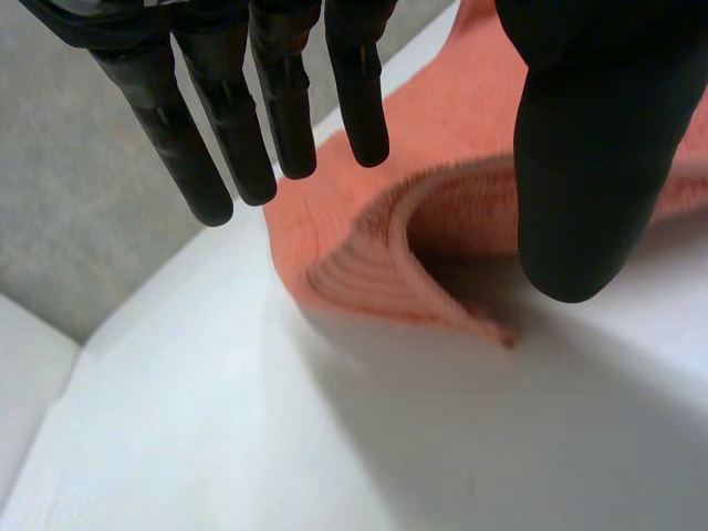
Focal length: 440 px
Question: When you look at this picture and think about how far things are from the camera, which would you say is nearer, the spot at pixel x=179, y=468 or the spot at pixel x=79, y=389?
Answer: the spot at pixel x=179, y=468

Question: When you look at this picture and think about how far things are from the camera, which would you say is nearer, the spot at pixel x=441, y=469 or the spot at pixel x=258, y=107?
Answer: the spot at pixel x=441, y=469

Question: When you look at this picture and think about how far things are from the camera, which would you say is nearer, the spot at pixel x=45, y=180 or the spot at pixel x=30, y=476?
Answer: the spot at pixel x=30, y=476

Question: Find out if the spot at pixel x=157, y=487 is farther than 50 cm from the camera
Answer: no

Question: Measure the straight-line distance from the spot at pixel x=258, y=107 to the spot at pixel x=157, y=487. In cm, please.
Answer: 51.7 cm

